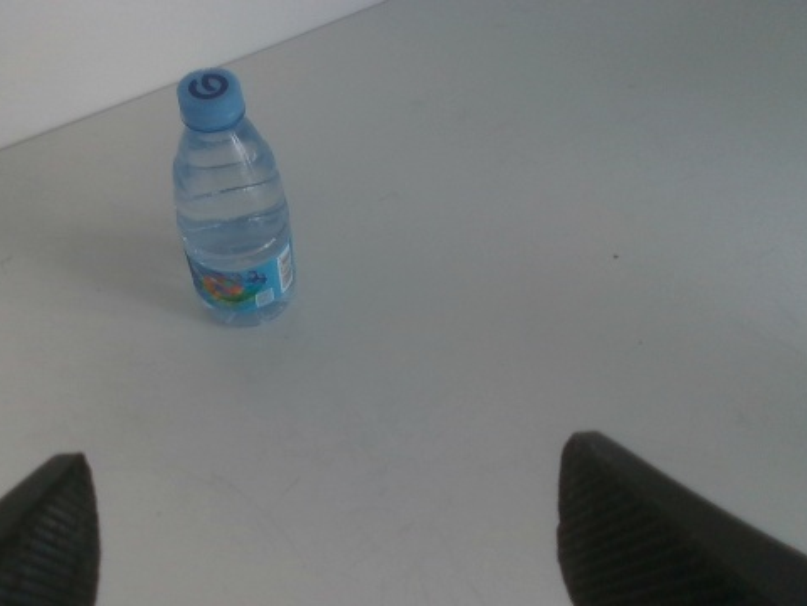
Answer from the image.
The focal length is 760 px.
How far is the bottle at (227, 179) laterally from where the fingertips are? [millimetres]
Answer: left 47 millimetres
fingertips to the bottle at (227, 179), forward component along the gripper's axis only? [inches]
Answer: roughly 11.6 inches
